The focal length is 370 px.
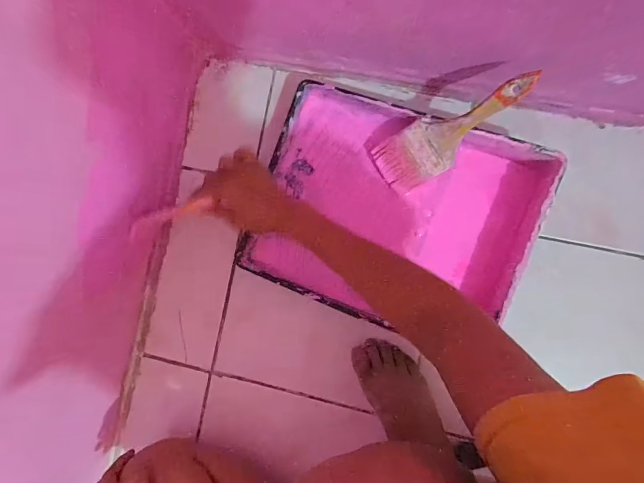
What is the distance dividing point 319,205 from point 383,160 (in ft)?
0.359

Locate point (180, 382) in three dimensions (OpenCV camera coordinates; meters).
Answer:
(-0.220, 0.220, 0.576)

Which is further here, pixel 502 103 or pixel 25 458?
pixel 25 458

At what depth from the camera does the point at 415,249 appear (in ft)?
1.710

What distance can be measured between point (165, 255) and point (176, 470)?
297 millimetres

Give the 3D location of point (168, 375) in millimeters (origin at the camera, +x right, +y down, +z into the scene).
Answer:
(-238, 209, 576)

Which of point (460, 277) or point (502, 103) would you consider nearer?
point (502, 103)

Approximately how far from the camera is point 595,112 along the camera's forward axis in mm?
512

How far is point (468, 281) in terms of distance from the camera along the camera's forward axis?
499 millimetres

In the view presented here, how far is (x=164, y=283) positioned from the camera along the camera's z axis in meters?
0.579

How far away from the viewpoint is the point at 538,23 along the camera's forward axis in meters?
0.482

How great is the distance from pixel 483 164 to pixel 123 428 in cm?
66.4

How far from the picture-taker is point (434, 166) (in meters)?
0.481

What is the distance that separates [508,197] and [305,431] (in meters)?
0.431

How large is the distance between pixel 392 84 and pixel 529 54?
0.182m

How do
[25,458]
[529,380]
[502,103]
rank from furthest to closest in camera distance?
[25,458], [502,103], [529,380]

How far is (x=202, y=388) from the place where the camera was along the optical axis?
0.575 meters

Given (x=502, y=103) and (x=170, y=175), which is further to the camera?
(x=170, y=175)

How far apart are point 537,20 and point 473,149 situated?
0.592ft

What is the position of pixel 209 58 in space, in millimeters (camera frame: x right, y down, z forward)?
(-169, -275, 556)

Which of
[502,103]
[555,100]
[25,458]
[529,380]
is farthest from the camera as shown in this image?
[555,100]

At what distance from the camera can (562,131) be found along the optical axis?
52.2 centimetres

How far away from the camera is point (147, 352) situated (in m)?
0.577
